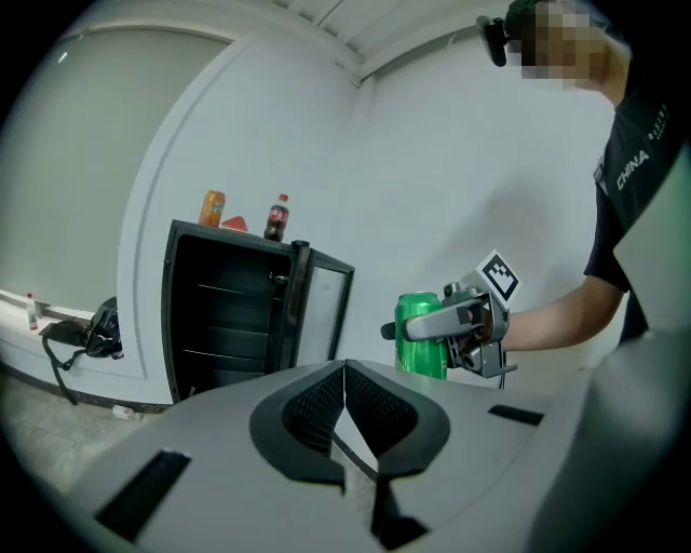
Is the separation between the orange bottle at pixel (213, 208) and the camera under 17 centimeters? Return a boolean.

false

Compared to the spot at (281, 169), how much farther from the lens is the spot at (333, 140)? (Unit: centimetres)

~14.6 centimeters

Tell me whether the spot at (479, 313) is closer to the camera than the spot at (239, 223). Return a boolean.

true

How far back from the spot at (466, 326) is the dark cola bottle at pixel (278, 217) along the optical axis? (Unit: centimetres)

~32.1 centimeters

Out of the spot at (334, 233) and the spot at (300, 288), which is closer in?

the spot at (300, 288)

